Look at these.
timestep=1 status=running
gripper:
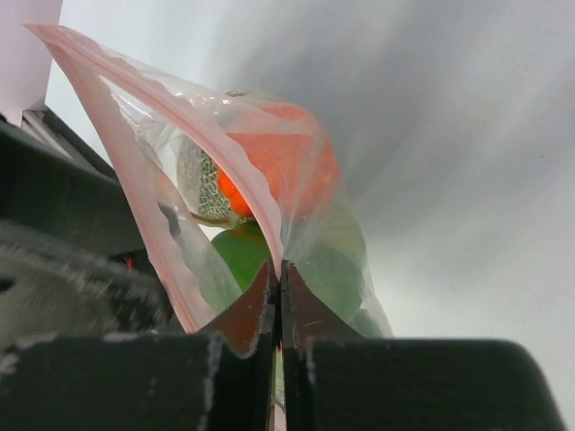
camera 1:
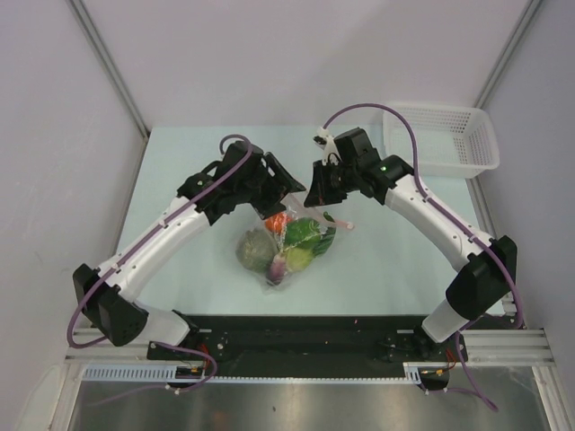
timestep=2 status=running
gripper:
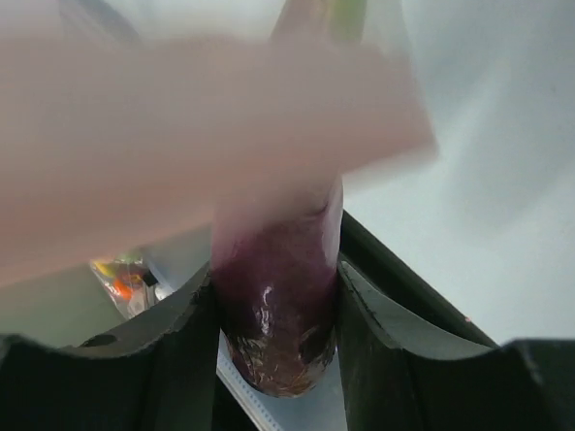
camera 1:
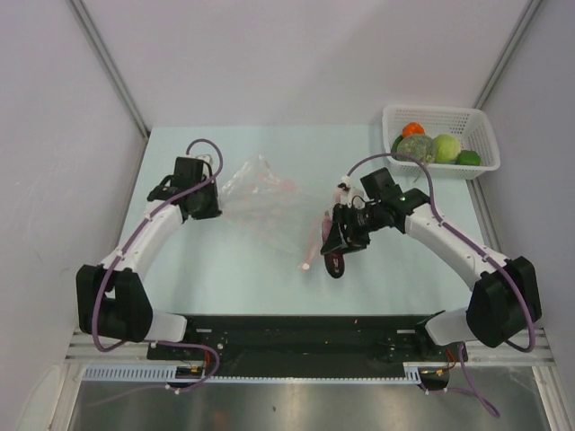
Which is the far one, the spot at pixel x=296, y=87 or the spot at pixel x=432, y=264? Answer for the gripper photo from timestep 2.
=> the spot at pixel x=432, y=264
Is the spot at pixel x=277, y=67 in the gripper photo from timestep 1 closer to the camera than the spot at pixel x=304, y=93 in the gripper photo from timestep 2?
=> no
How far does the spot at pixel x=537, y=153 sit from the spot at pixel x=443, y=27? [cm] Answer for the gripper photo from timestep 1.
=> 12.1cm
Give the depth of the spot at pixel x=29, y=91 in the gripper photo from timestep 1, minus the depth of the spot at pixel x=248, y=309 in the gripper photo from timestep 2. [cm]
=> 51.6cm
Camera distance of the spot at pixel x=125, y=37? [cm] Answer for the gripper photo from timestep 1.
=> 49.2cm
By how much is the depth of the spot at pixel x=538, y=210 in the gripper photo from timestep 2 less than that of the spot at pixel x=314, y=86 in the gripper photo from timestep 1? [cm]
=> 14.4cm
